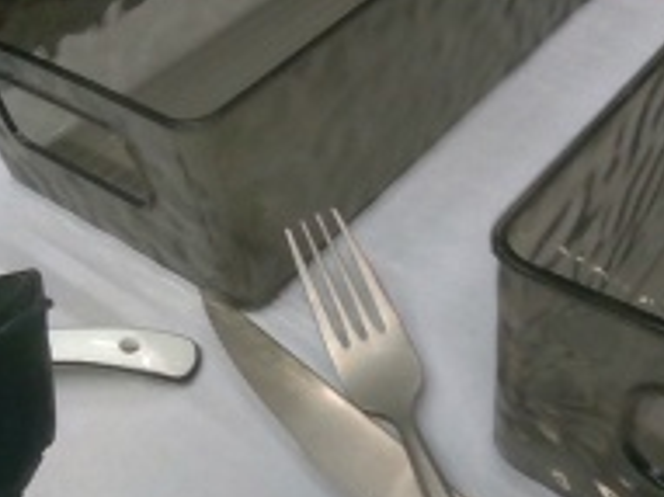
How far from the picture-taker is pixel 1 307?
0.251ft

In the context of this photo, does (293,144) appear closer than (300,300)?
Yes

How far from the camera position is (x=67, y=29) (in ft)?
1.06

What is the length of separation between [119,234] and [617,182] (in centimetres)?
17.1

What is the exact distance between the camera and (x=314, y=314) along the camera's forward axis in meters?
0.23

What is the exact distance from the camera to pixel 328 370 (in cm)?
22.8

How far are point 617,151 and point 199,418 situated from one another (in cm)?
13.6

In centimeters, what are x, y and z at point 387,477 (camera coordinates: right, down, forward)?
(1.4, 6.0, 19.5)

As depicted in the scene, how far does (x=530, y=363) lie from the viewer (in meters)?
0.16

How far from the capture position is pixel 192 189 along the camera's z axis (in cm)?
21.2

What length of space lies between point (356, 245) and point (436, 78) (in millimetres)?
75

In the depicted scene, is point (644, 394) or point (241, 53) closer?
point (644, 394)

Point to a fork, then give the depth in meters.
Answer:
(373, 366), 0.219 meters

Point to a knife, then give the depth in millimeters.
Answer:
(325, 425), 210 millimeters

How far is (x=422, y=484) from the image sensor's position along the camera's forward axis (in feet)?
0.62

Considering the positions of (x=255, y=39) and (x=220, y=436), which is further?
(x=255, y=39)

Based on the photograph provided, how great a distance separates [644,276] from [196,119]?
0.14 m

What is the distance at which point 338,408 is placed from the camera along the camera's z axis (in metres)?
0.21

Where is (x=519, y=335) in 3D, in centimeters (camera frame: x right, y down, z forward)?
(3.9, 1.8, 15.5)
